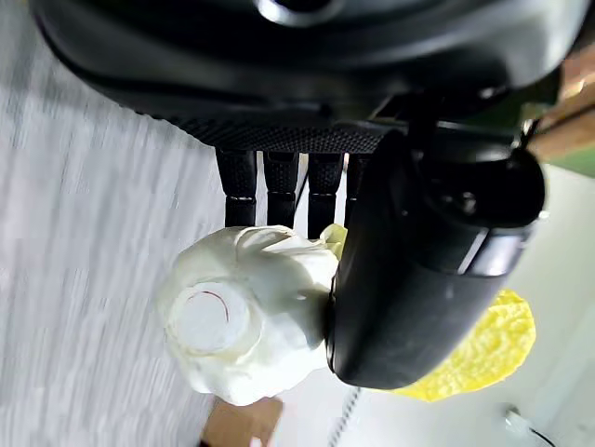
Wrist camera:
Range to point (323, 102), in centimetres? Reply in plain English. The camera sees point (323, 102) at a depth of 5.5 centimetres.
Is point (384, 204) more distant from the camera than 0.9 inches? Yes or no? Yes
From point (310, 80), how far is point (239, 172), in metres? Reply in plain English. The 3D distance between point (310, 80) and point (239, 172) comes to 0.095 metres.
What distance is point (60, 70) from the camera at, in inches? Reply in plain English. From where the picture was taken, point (60, 70) is about 25.7 inches away.
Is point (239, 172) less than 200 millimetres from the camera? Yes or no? Yes
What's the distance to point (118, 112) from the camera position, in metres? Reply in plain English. In camera coordinates, point (118, 112) has a depth of 0.813 metres.
